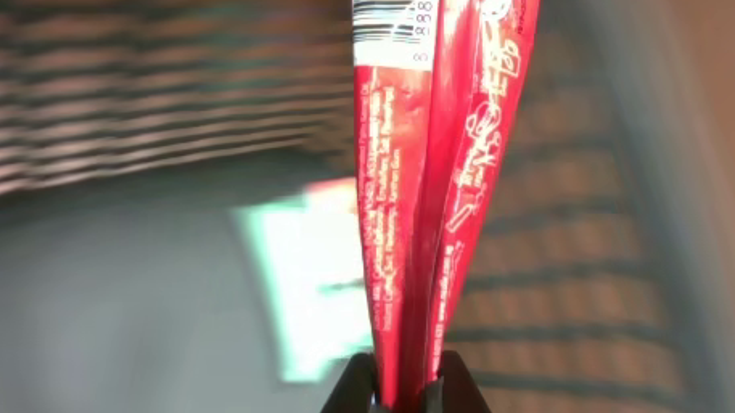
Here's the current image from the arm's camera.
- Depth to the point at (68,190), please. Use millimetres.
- About 322 millimetres from the camera.
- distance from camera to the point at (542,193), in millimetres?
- It's 308 millimetres away.
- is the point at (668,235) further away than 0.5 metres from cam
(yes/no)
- no
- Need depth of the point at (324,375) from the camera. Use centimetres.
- It's about 38.6 centimetres away.
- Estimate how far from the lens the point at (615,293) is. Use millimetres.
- That's 290 millimetres.
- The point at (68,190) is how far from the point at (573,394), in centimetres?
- Looks like 32.5 centimetres.
